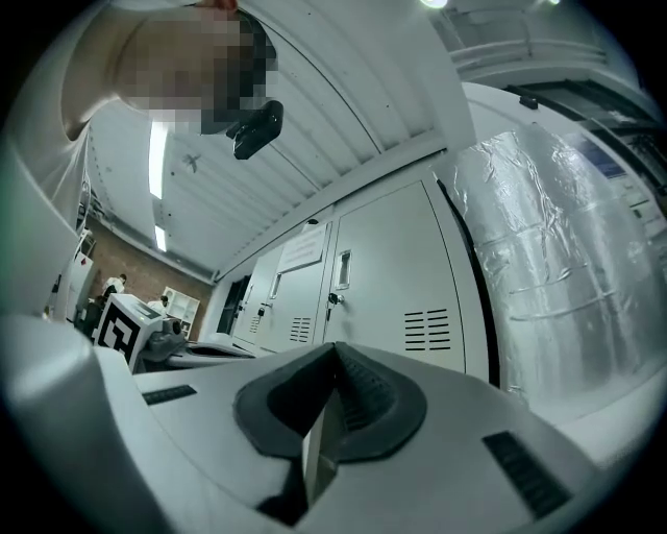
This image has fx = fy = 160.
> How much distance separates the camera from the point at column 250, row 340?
0.522 meters
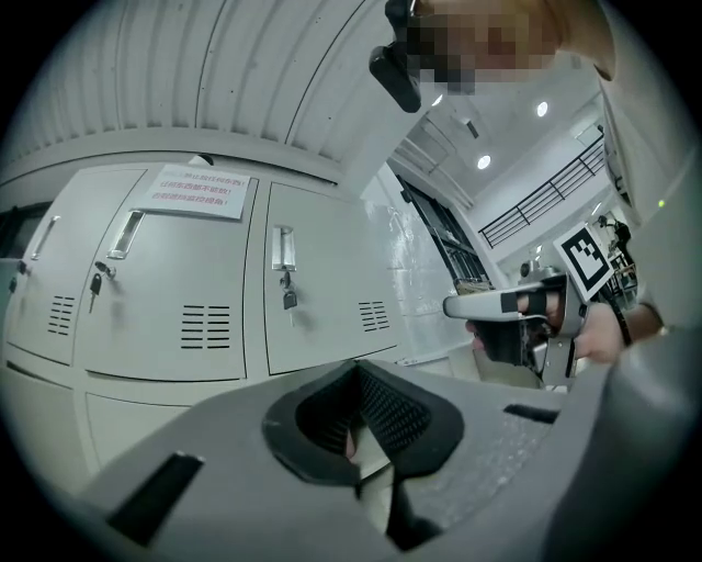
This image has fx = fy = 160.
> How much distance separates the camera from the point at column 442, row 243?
2.668 meters
